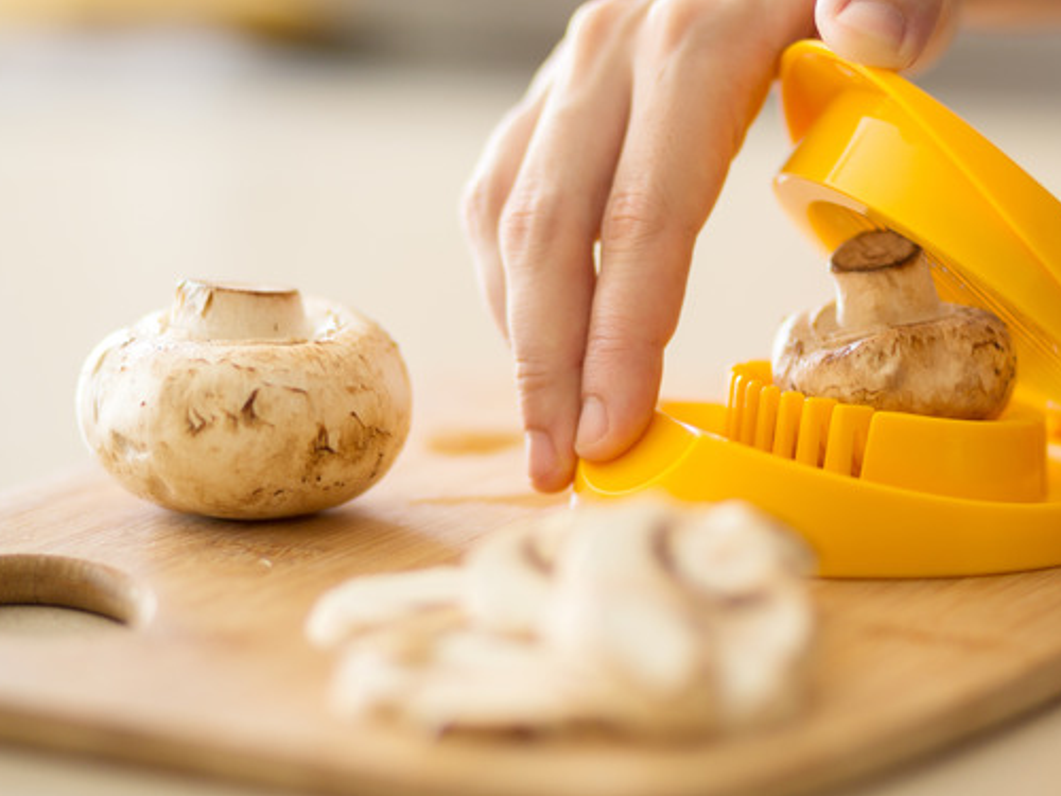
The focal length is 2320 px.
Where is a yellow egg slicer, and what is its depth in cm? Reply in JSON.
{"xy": [907, 457], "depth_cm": 42.8}
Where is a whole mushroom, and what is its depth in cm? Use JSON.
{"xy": [245, 404], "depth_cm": 42.3}
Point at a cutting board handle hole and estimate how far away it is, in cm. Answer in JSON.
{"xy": [35, 591], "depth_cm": 42.3}
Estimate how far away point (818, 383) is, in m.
0.44
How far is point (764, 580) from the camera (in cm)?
34.5
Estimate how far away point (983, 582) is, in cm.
41.8
